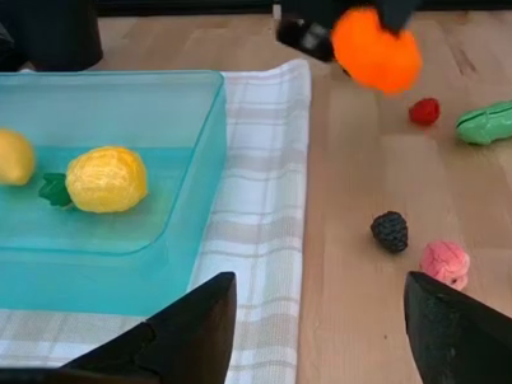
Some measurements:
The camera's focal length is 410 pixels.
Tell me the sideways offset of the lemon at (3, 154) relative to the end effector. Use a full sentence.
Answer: Compared with the fingertips, the lemon at (3, 154) sits off to the side by 223 millimetres to the left.
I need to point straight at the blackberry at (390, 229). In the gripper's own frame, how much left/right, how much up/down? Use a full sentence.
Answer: The sideways and vertical offset from the gripper's axis to the blackberry at (390, 229) is 56 millimetres to the right and 39 millimetres down.
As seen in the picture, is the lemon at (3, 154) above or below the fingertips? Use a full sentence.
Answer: In the picture, the lemon at (3, 154) is above the fingertips.
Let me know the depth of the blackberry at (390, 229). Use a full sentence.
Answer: In camera coordinates, the blackberry at (390, 229) has a depth of 263 millimetres.
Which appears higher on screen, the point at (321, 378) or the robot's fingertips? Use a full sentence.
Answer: In the shot, the robot's fingertips appear higher than the point at (321, 378).
